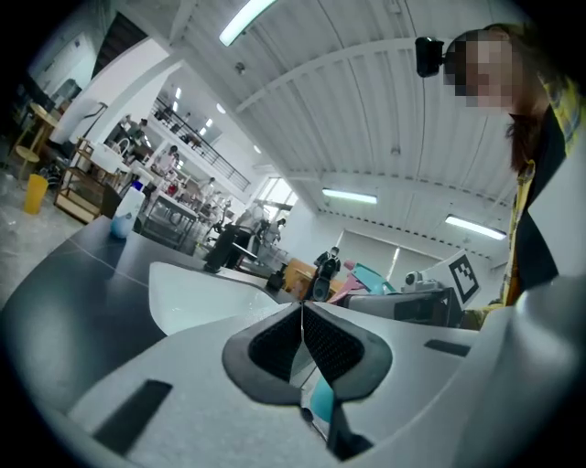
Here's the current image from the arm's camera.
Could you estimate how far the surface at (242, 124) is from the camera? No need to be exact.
2.22 meters

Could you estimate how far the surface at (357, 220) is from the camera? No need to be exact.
4.21 meters

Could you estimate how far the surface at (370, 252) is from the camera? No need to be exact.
3.81 meters

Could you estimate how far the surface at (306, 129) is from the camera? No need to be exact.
2.08 meters

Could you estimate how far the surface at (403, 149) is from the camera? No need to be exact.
1.50 meters

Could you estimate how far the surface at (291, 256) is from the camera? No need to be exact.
4.89 meters

